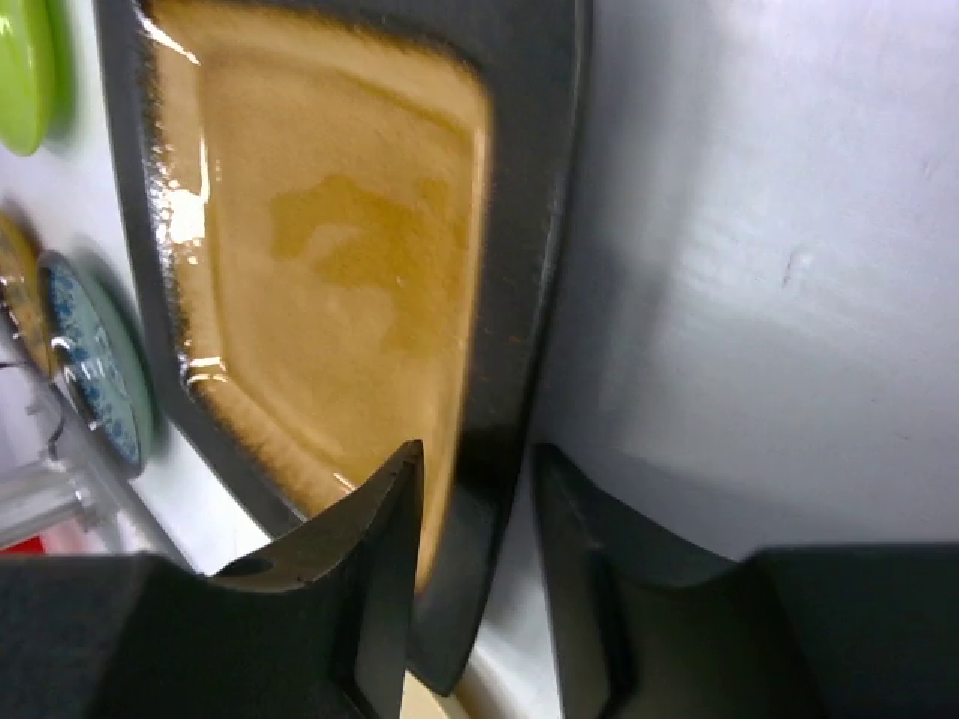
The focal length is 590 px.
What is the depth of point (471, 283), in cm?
13.2
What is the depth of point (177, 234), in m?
0.221
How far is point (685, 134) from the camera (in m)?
0.104
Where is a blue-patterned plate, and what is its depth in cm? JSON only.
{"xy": [95, 348], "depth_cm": 39.6}
